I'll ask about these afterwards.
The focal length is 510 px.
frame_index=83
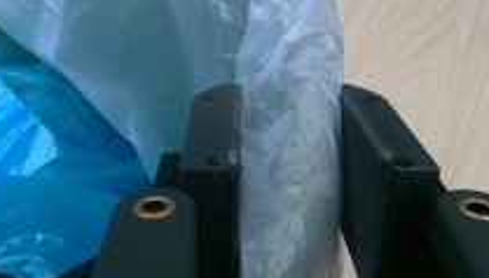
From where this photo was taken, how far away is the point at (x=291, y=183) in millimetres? about 84 millimetres
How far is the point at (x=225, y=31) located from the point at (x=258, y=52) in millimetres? about 30 millimetres
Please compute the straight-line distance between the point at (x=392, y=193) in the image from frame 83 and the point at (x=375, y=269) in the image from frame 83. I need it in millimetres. about 14 millimetres
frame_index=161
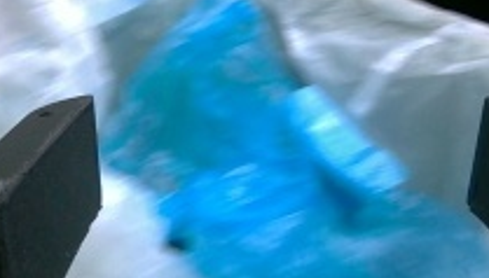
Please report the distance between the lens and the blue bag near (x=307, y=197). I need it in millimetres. about 189 millimetres
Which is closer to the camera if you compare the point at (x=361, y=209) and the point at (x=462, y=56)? the point at (x=361, y=209)
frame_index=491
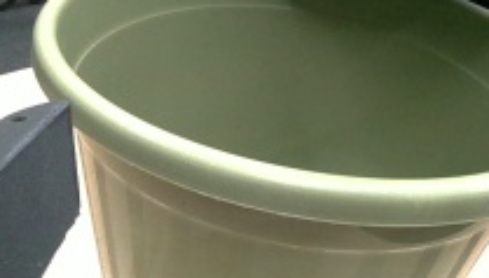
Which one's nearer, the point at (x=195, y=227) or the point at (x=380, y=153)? the point at (x=195, y=227)
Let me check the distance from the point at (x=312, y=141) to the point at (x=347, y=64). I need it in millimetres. about 51 millimetres
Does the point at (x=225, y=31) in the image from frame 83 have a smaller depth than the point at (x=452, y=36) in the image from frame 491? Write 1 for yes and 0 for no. 1
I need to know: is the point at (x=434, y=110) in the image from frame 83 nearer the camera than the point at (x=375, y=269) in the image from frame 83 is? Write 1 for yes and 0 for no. 0
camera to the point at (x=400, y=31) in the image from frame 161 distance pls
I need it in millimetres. about 232 millimetres
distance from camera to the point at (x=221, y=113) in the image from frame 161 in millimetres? about 212 millimetres
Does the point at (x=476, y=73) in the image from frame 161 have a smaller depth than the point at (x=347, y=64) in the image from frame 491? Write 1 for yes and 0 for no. 1
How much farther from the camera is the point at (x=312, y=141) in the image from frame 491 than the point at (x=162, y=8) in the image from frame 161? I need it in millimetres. 76 millimetres
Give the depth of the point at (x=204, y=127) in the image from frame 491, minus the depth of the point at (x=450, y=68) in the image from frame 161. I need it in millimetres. 88 millimetres
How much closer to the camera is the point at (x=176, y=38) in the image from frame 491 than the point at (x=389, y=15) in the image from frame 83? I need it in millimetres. 145 millimetres
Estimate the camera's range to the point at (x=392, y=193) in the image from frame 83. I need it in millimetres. about 75 millimetres
